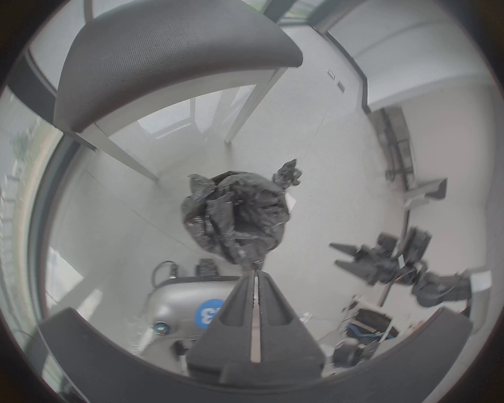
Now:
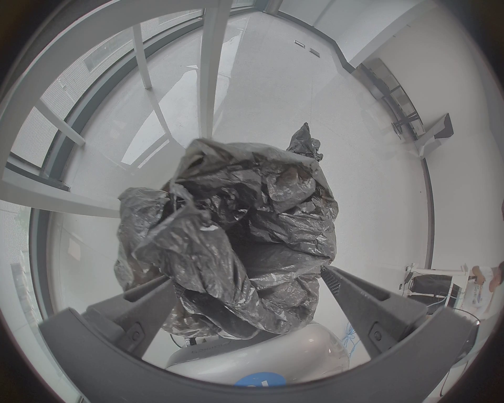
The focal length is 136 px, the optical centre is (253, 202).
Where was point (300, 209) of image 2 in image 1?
[268, 209]
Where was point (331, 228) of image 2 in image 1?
[282, 225]
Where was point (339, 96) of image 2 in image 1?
[343, 134]
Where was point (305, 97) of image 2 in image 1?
[312, 129]
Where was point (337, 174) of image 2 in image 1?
[313, 197]
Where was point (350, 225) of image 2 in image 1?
[310, 238]
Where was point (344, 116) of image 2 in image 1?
[339, 153]
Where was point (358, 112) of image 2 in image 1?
[354, 152]
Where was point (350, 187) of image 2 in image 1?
[320, 210]
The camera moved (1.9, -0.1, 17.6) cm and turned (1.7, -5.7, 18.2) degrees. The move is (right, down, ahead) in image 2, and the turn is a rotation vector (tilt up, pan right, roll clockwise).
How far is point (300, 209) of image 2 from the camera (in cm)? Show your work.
In image 1: (268, 209)
Lens distortion: small
Corrected for the turn = (268, 209) rotated by (-1.7, 5.7, -18.2) degrees = (284, 206)
Disparity in x = 284 - 300 = -16 px
Pixels from centre = 284 - 253 = 31 px
Depth = (focal length * move right - pixels from centre * move ahead) / disparity = (136 * 1.9 - 31 * 17.6) / (-16) = (258.4 - 545.6) / (-16) = -287.2 / (-16) = 17.9 cm
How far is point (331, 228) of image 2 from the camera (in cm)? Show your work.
In image 1: (282, 225)
Lens distortion: too large to triangulate
Estimated depth: about 18.1 cm
